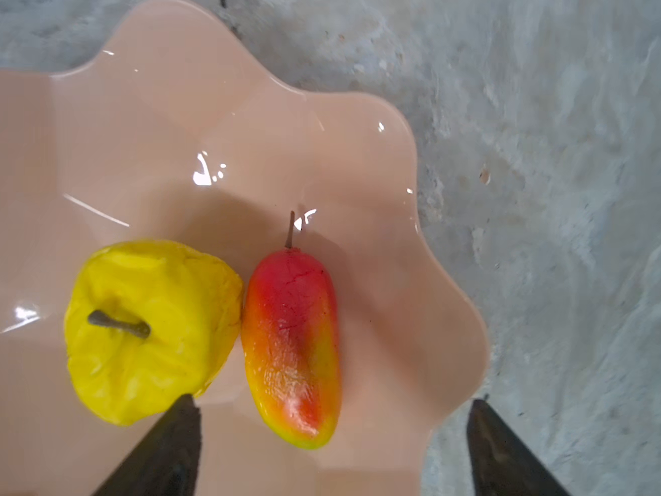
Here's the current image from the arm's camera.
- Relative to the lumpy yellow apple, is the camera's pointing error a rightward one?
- yes
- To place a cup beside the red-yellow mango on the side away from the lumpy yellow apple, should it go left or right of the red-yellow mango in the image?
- right
